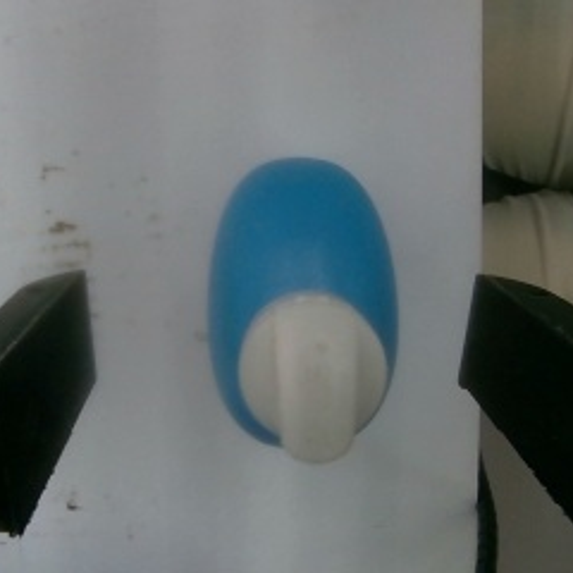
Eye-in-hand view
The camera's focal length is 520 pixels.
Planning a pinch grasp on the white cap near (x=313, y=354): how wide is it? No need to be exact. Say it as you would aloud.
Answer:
Thirty-three millimetres.
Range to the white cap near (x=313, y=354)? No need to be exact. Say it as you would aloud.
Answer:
One hundred seven millimetres.
